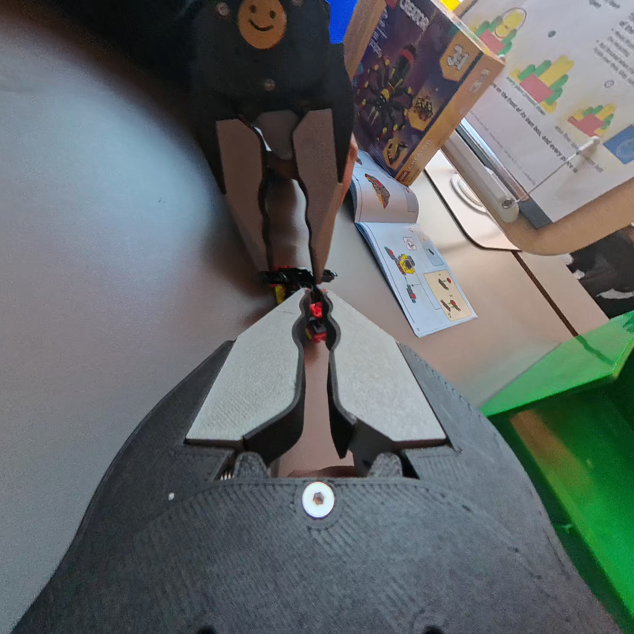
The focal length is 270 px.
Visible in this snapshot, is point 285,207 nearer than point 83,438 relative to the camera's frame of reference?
No

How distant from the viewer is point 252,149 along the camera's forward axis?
16.1cm

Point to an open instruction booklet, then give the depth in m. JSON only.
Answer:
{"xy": [422, 274], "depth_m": 0.283}

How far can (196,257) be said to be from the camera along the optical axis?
0.183 m

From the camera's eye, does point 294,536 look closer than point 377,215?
Yes

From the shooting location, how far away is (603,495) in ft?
0.783

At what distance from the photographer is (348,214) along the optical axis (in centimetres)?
28.2

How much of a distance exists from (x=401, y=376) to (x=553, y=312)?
0.431 meters

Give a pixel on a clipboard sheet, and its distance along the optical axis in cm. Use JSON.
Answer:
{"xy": [566, 86], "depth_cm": 28.2}

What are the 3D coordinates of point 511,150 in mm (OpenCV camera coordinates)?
(224, -191, 306)

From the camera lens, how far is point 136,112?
22.2 cm

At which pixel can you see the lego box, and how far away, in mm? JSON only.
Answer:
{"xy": [411, 86], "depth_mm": 298}

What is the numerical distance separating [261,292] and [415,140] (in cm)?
27.0

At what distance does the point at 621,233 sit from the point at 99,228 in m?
1.933

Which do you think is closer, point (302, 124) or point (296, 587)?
point (296, 587)

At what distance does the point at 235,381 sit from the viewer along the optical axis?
0.079 meters

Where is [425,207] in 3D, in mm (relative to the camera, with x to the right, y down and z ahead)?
(149, -151, 367)

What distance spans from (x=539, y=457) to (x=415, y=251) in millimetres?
210

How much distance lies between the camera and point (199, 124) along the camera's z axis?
15.8cm

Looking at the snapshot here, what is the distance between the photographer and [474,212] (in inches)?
16.54
